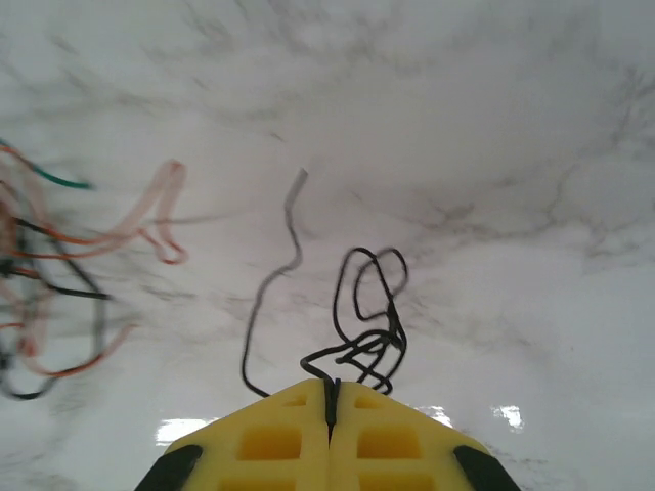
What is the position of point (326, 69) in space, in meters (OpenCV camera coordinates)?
(0.000, -0.090, 0.201)

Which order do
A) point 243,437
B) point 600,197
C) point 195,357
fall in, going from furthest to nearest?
point 195,357 → point 600,197 → point 243,437

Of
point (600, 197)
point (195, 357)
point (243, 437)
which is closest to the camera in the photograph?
point (243, 437)

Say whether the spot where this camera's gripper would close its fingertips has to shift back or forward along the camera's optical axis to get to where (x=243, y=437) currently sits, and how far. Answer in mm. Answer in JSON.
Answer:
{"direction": "back", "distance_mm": 24}

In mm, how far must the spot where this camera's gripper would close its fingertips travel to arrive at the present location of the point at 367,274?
112

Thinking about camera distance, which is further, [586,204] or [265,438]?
[586,204]

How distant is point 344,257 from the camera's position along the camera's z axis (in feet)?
0.665

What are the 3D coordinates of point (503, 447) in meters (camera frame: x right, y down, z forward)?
(0.085, 0.097, 0.194)

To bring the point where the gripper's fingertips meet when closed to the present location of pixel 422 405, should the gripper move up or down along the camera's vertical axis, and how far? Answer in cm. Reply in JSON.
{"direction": "down", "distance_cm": 4.2}

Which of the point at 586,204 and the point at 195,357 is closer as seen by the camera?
the point at 586,204

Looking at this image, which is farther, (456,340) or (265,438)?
(456,340)

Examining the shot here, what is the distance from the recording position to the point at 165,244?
216 mm

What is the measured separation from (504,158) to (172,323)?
0.619ft

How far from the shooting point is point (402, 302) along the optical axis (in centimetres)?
19.9

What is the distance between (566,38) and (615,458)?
0.198m

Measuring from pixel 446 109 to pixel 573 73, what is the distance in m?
0.059

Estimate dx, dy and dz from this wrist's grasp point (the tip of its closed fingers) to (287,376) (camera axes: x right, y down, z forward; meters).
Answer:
(-0.021, 0.031, 0.115)

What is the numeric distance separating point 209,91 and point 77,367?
0.169 metres

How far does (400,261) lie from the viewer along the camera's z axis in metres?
0.199

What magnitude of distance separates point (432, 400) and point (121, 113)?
22.2 cm

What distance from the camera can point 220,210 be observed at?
0.211 metres

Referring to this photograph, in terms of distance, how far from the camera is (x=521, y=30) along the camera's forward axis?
18.8cm

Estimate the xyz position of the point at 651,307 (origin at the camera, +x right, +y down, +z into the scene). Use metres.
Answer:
(0.149, 0.027, 0.184)

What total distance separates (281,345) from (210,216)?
0.252 ft

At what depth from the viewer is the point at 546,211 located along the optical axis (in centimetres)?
18.9

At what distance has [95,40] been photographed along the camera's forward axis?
21.8 cm

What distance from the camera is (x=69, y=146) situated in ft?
0.729
